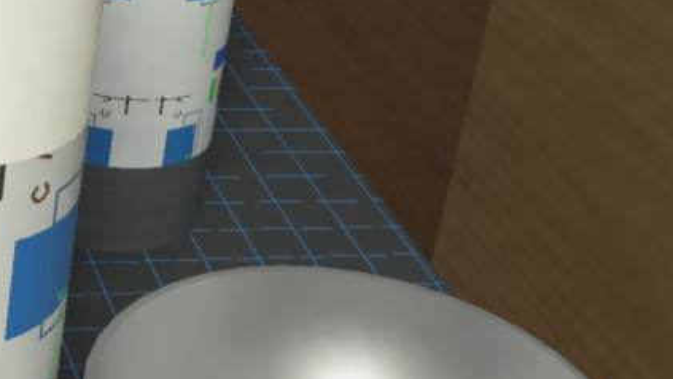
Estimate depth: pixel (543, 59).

Approx. 119 centimetres

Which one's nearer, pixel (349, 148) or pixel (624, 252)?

Pixel (624, 252)

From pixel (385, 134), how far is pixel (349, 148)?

Approx. 11 centimetres

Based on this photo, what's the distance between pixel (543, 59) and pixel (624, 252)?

Approx. 17 centimetres

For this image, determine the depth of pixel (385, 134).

Approx. 291 centimetres

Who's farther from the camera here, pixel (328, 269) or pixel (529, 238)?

Pixel (529, 238)

